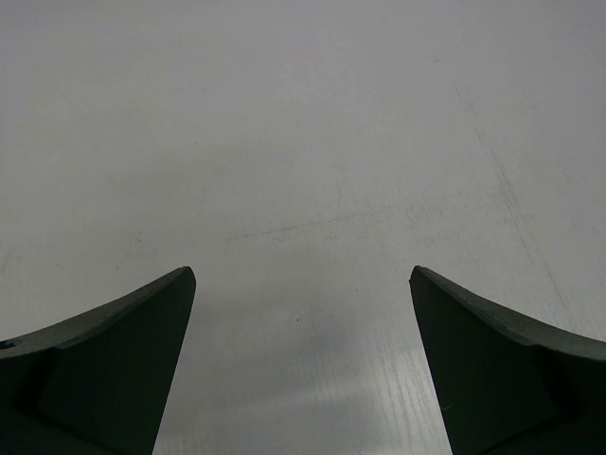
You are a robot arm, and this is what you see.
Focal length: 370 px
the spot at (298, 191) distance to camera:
246 millimeters
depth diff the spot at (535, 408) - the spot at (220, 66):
-214 millimeters
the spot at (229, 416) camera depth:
195 millimeters
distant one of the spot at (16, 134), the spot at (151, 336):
the spot at (16, 134)
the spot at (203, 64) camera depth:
284 millimeters
